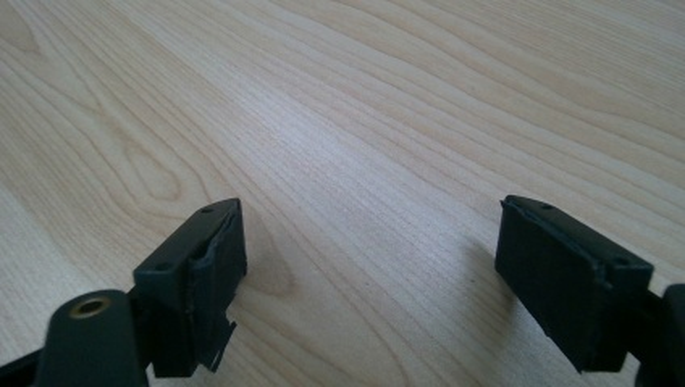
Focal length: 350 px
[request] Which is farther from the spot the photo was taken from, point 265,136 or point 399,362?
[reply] point 265,136
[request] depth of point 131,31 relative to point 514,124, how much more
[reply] 1.0 in
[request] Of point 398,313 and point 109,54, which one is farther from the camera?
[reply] point 109,54
